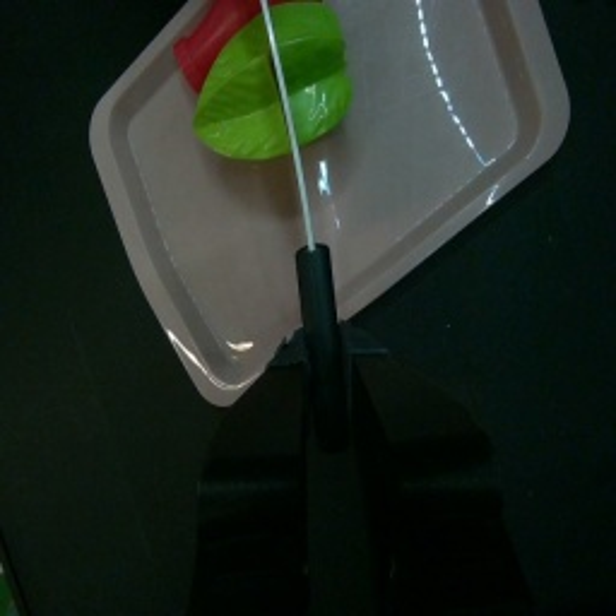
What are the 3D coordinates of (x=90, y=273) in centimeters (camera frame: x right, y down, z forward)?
(-13.3, -1.5, 22.7)

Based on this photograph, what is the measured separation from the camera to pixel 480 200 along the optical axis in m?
0.189

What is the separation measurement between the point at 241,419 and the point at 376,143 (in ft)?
0.494

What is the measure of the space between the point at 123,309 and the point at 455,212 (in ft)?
0.630

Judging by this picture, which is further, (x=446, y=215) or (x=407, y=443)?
(x=446, y=215)

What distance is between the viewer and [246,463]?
0.074m

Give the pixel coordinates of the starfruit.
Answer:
(280, 102)

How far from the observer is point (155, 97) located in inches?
8.42

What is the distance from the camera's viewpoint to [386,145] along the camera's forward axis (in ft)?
0.654

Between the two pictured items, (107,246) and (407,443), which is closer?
(407,443)

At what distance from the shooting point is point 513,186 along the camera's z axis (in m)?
0.186

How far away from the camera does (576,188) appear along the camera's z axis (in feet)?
0.621

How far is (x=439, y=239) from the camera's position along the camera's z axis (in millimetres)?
191

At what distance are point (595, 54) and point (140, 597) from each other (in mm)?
342

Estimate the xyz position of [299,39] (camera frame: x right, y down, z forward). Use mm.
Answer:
(-4, -85, 160)

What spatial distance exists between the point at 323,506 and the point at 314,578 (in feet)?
0.111

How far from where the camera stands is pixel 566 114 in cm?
18.1
